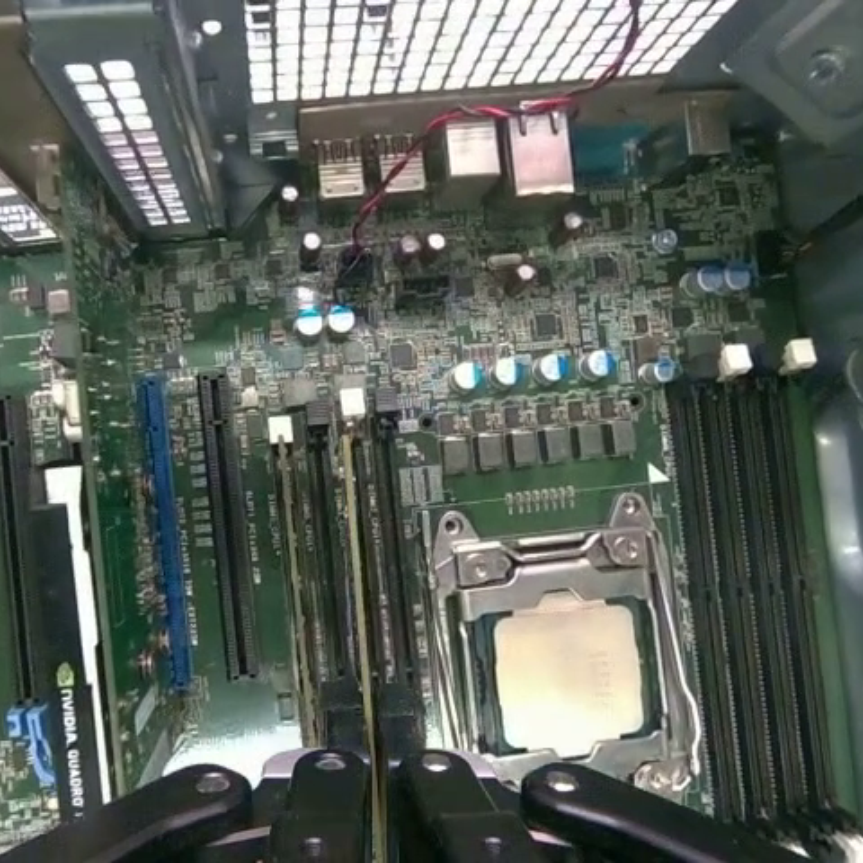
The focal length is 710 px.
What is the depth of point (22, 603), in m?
0.207
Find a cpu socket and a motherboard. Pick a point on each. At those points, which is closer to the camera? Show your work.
Cpu socket: at (561, 666), depth ≈ 21.1 cm
Motherboard: at (124, 513), depth ≈ 16.3 cm
Depths: 16.3 < 21.1
Closer to the camera: motherboard
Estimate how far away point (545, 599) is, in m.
0.212
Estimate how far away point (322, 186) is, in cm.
20.4
